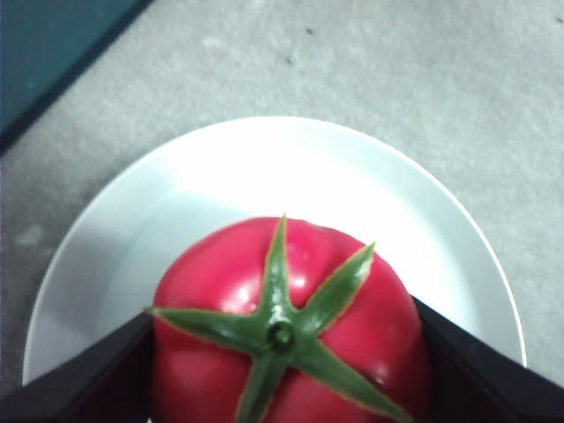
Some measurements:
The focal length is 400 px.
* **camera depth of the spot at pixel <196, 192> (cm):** 17.9
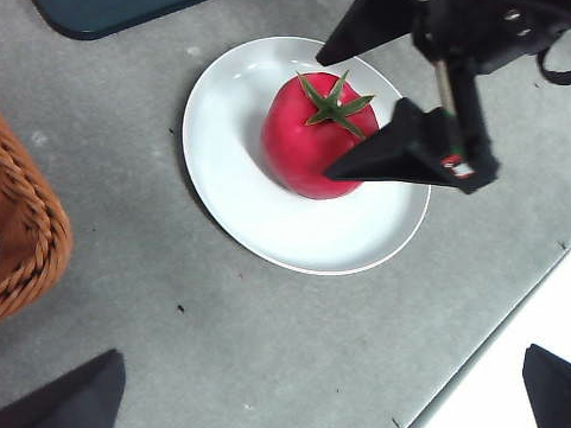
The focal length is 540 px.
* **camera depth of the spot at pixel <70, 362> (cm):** 31.1
